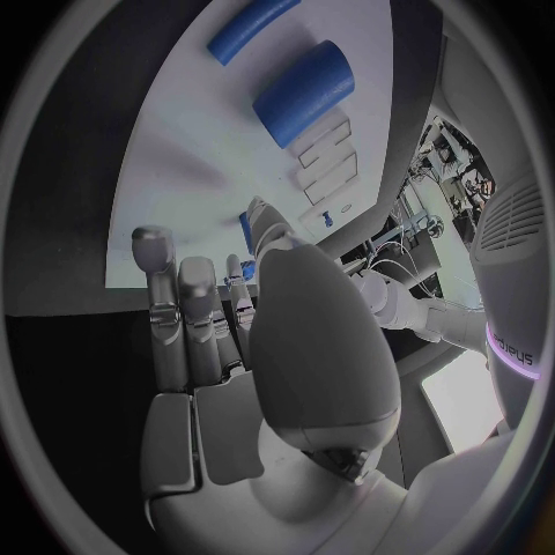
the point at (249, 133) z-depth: 9.8 cm
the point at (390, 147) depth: 16.2 cm
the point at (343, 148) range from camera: 12.4 cm
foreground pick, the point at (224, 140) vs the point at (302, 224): the point at (224, 140)
